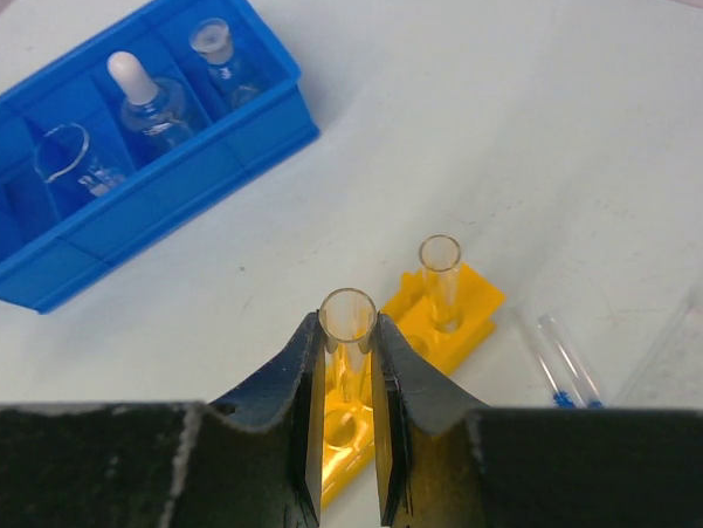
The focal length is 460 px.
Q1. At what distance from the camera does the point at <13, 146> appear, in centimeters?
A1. 49.0 centimeters

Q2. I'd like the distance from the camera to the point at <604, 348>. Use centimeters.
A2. 34.5 centimeters

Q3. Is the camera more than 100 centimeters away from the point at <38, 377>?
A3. nope

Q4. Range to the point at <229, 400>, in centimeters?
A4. 8.0 centimeters

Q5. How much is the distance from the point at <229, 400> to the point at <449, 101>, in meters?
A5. 0.436 meters

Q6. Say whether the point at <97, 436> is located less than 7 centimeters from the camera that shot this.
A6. yep

